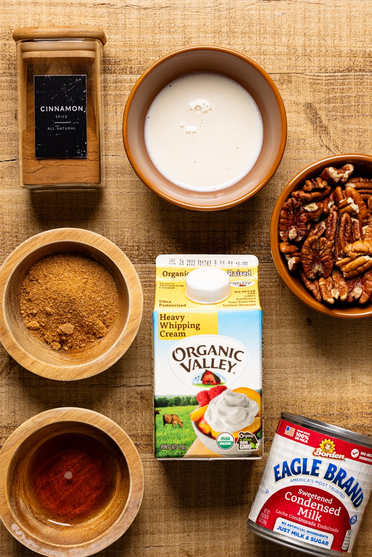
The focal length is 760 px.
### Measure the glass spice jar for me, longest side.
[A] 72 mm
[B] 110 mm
[B] 110 mm

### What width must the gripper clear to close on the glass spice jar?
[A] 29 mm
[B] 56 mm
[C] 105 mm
[B] 56 mm

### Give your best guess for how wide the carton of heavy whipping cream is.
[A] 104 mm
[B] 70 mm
[B] 70 mm

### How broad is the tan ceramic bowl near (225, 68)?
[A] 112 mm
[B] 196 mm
[A] 112 mm

